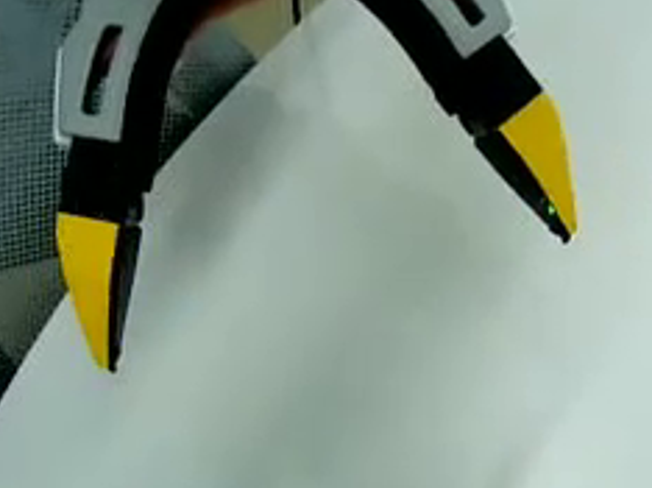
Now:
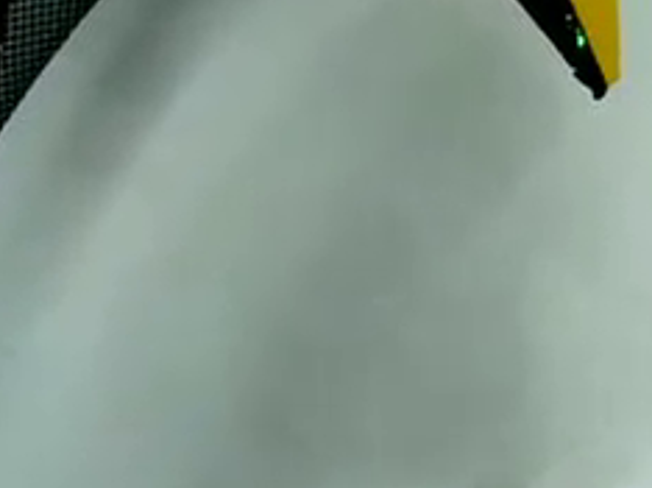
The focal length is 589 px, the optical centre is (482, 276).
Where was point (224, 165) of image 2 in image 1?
[281, 293]
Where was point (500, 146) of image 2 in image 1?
[473, 275]
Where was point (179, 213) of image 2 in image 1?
[250, 327]
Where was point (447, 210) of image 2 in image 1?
[441, 321]
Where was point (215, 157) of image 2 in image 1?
[274, 287]
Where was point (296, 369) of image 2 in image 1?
[344, 433]
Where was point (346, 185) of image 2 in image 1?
[371, 306]
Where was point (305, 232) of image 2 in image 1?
[344, 340]
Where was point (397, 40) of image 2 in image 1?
[398, 201]
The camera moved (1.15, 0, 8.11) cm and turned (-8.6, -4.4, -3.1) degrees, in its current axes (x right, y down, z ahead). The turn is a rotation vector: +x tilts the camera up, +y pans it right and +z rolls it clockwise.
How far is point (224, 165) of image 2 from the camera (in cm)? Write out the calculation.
Same point in image 1: (281, 293)
Lens distortion: too large to triangulate
Estimated depth ≈ 16.2 cm
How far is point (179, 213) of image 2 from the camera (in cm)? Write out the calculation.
Same point in image 1: (250, 327)
Lens distortion: too large to triangulate
Estimated depth ≈ 16.0 cm
